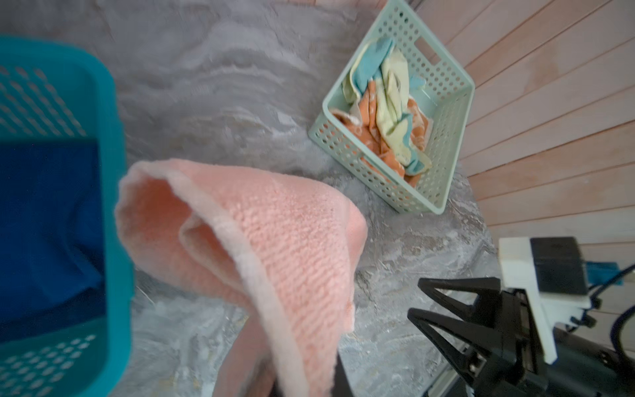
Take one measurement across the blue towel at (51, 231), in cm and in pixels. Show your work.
Actual span ~ 16.1 cm
Opposite edges: (51, 142), (51, 308)
Span in the image = 308 - 142 = 166 px
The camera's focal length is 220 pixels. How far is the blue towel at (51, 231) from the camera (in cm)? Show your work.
Depth = focal length * actual span / span in the image = 220 * 16.1 / 166 = 21.3 cm
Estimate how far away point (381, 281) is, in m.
0.389
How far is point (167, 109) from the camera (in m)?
0.304
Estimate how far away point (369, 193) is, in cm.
41.9
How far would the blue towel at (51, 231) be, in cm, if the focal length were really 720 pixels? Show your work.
Depth = focal length * actual span / span in the image = 720 * 16.1 / 166 = 69.8 cm
